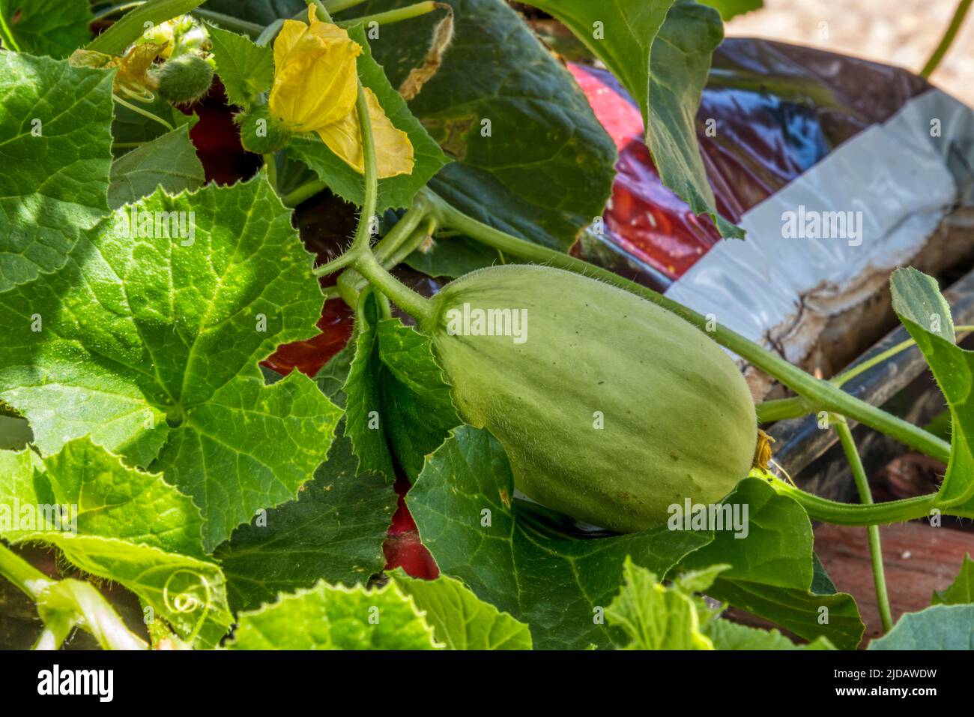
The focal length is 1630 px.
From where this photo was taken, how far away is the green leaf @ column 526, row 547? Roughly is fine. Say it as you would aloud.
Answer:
forty-nine centimetres
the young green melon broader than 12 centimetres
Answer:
nope
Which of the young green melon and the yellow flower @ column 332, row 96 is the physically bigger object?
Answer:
the young green melon
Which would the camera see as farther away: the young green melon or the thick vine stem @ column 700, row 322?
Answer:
the thick vine stem
